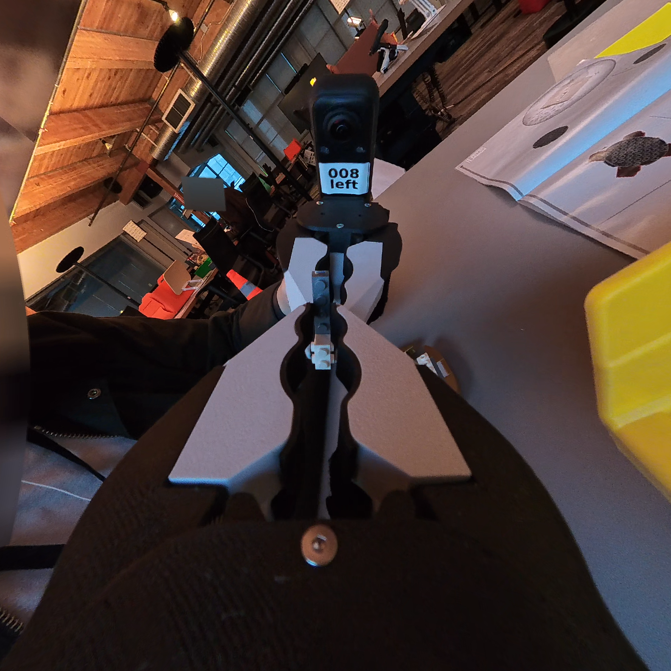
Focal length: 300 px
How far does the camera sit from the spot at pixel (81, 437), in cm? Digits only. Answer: 29.6
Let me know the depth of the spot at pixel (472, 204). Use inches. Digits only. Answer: 14.2
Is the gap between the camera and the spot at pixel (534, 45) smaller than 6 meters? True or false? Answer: True.
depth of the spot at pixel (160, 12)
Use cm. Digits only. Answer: 443.2
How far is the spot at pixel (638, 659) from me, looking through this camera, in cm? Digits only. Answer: 4.5
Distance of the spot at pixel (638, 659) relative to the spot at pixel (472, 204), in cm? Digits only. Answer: 39.1
